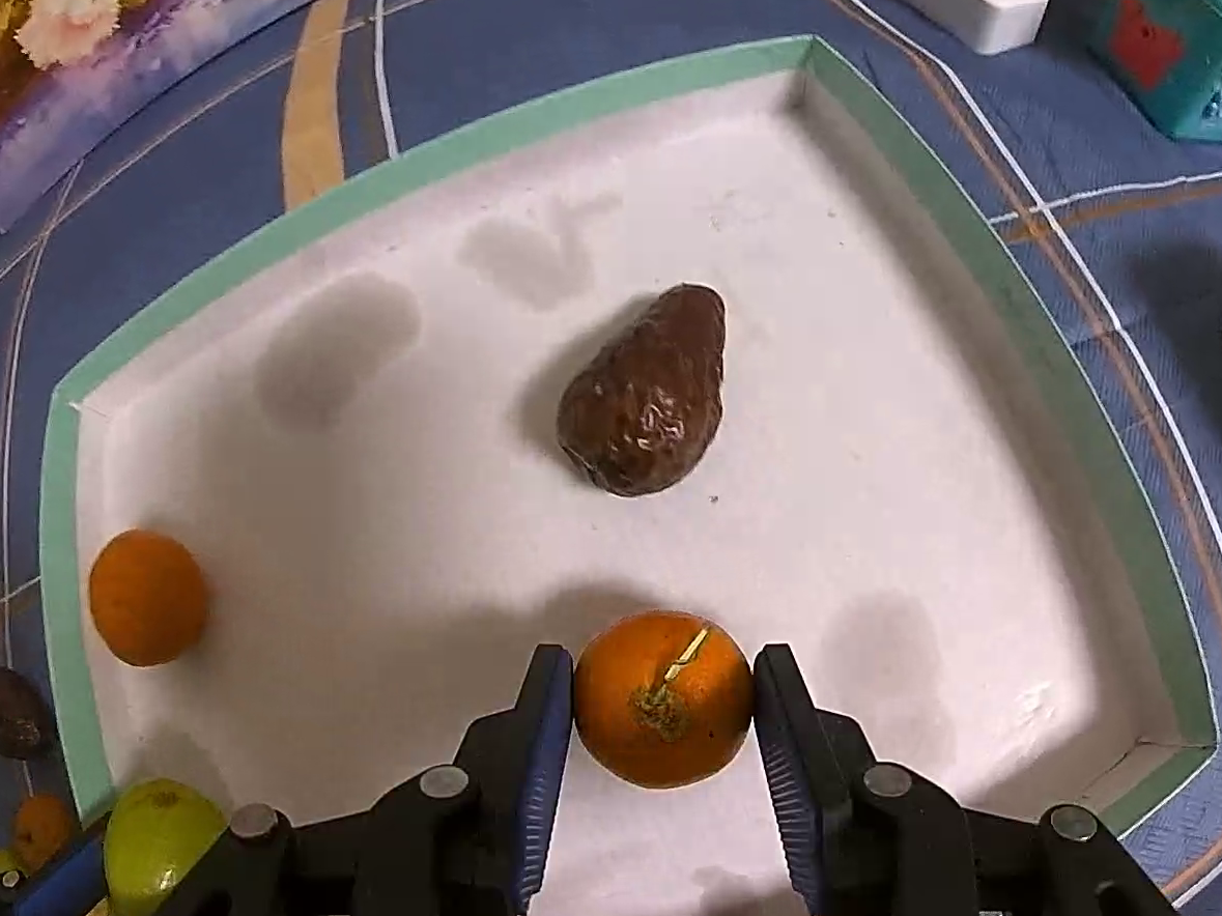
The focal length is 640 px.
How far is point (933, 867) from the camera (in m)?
0.057
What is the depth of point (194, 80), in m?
0.237
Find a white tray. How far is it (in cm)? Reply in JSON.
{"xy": [915, 501], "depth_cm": 14.7}
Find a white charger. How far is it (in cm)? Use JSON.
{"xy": [1007, 23], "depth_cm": 18.0}
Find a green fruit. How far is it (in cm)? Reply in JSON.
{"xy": [161, 828], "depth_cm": 10.9}
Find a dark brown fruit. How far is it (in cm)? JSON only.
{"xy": [638, 417], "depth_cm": 12.7}
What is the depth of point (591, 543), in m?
0.150
